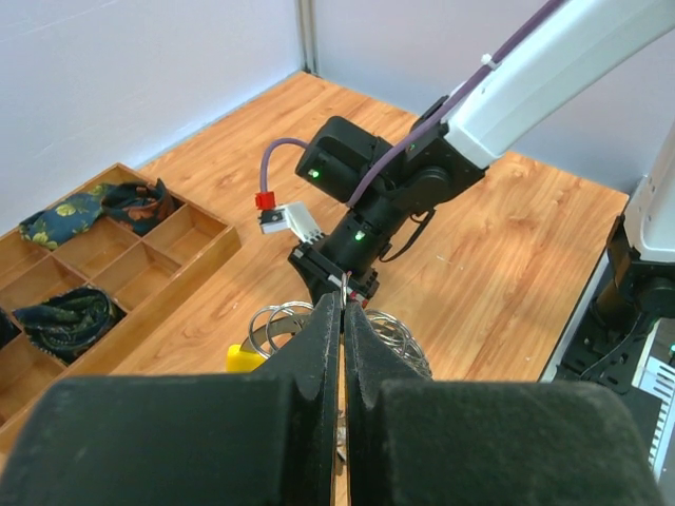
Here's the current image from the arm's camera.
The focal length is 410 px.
> Which is nearest the camera out of pixel <497, 256> and pixel <409, 202>?
pixel <409, 202>
> how far away is pixel <305, 109> from the camera in this shot
approximately 0.838 metres
> i need the depth for pixel <249, 47>
approximately 0.829 metres
> Depth to pixel <507, 109>, please.
approximately 0.307 metres
> Estimate depth: pixel <331, 238>.
approximately 0.441 metres
> Need depth of pixel <76, 314> from the camera.
approximately 0.461 metres
